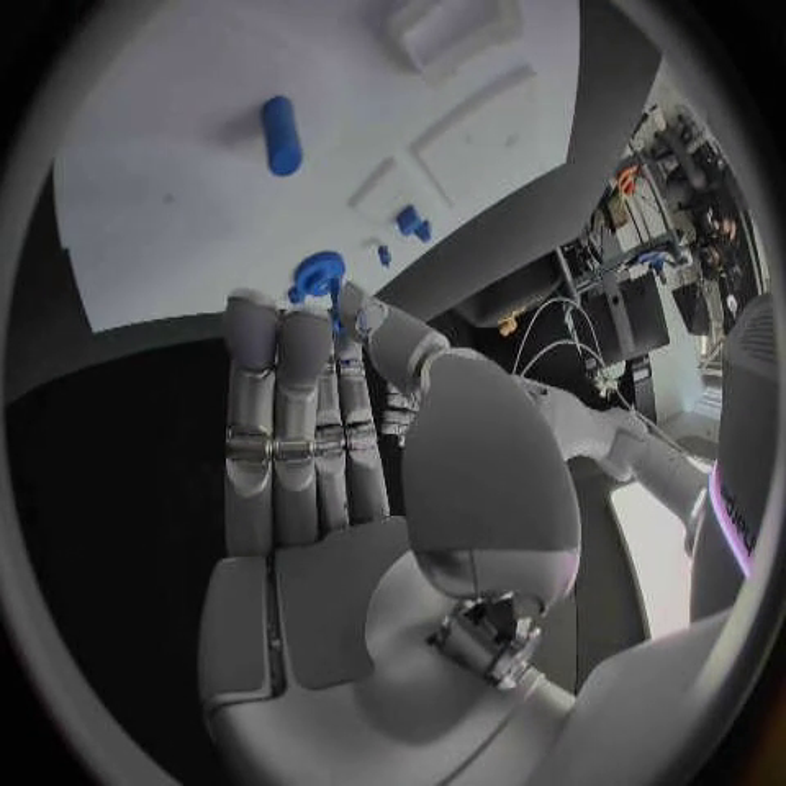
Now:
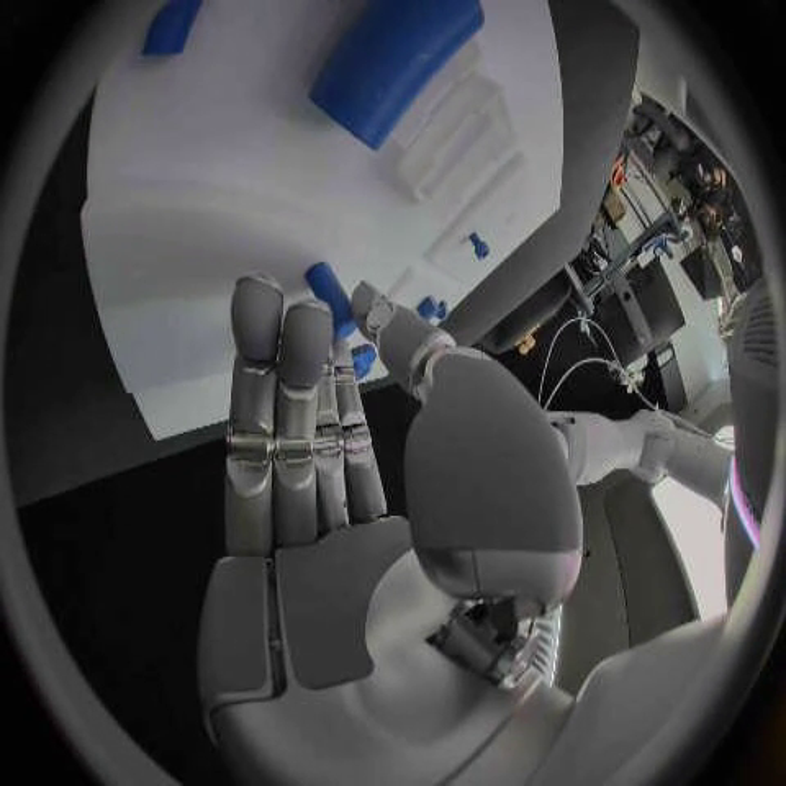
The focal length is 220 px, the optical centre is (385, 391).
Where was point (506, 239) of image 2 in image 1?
[508, 168]
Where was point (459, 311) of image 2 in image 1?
[445, 247]
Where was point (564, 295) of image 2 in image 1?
[551, 284]
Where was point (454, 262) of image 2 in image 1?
[445, 170]
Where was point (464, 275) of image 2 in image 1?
[454, 197]
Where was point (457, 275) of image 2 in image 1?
[447, 193]
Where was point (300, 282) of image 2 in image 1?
[255, 123]
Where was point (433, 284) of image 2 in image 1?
[418, 190]
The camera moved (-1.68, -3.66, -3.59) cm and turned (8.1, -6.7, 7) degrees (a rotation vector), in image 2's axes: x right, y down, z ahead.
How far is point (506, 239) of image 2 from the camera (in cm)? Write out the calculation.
Match in image 1: (508, 168)
Lens distortion: too large to triangulate
Depth ≈ 21.9 cm
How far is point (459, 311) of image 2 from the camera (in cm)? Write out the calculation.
Match in image 1: (445, 247)
Lens distortion: too large to triangulate
Depth ≈ 37.4 cm
